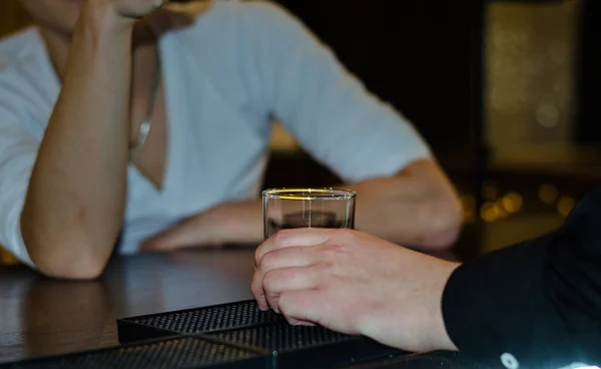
(1) Distance, the surface at <10, 161> to the drinking glass at pixel <308, 209>?
Solution: I'd say 1.5 ft.
(2) what's the real distance the surface at <155, 30> to the surface at <424, 239>
Solution: I get 1.5 ft.
(3) nearer the camera? the drinking glass at pixel <308, 209> or the surface at <424, 239>
Solution: The drinking glass at pixel <308, 209> is closer to the camera.
(4) depth of the surface at <10, 161>
Solution: 4.8 ft.
